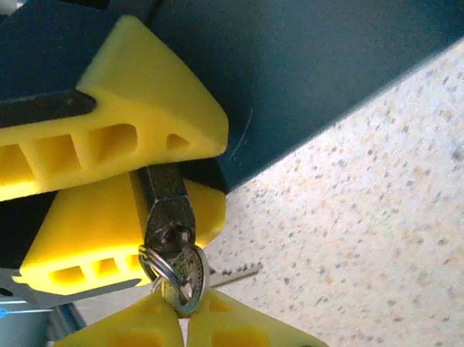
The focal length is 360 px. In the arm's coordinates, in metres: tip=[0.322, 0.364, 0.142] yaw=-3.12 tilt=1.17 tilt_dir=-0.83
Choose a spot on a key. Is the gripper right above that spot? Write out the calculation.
Key: at (181, 276)
Where the gripper would land: (424, 298)
Offset right in the picture: about 0.013 m, ignoring height (the point only appears left of the landing spot because of the viewpoint)
Offset up in the picture: about 0.008 m
Picture right, in the arm's axes = (cos(yaw), sin(yaw)) = (cos(-3.12), sin(-3.12)) = (-1.000, -0.022)
Picture up, in the arm's axes = (-sin(yaw), cos(yaw)) = (0.022, -1.000)
Move = offset right * picture right + offset up * picture up = 0.013 * (-1.000, -0.022) + 0.008 * (0.022, -1.000) = (-0.013, -0.008) m
Target = tip + move = (0.322, 0.364) + (-0.013, -0.008) = (0.309, 0.356) m
Distance to move = sqrt((-0.013)^2 + (-0.008)^2) = 0.015 m
Lined up (within 0.02 m)? 0.015 < 0.02, so yes
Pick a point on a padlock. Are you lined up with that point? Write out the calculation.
Padlock: at (166, 212)
Where the gripper would land: (424, 298)
Offset right in the picture: about 0.012 m, ignoring height (the point only appears left of the landing spot because of the viewpoint)
Offset up in the picture: about 0.023 m
Picture right, in the arm's axes = (cos(yaw), sin(yaw)) = (cos(-3.12), sin(-3.12)) = (-1.000, -0.022)
Picture up, in the arm's axes = (-sin(yaw), cos(yaw)) = (0.022, -1.000)
Move = offset right * picture right + offset up * picture up = 0.012 * (-1.000, -0.022) + 0.023 * (0.022, -1.000) = (-0.011, -0.023) m
Target = tip + move = (0.322, 0.364) + (-0.011, -0.023) = (0.311, 0.341) m
Distance to move = sqrt((-0.011)^2 + (-0.023)^2) = 0.025 m
Lined up (within 0.02 m)? 0.025 >= 0.02, so no
